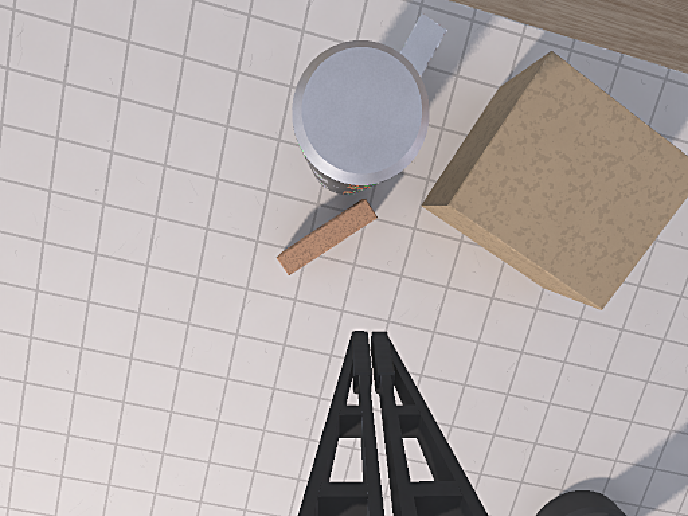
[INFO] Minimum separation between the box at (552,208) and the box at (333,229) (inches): 1.5
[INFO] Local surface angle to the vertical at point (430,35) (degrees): 90
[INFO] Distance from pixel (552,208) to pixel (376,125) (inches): 5.5
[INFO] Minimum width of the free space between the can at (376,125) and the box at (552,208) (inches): 1.6
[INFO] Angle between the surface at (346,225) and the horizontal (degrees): 0
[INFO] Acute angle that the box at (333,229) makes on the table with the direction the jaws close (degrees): 34
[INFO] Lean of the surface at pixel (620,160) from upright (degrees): 90
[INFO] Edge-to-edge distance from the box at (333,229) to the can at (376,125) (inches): 0.2
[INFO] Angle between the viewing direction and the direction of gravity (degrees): 9
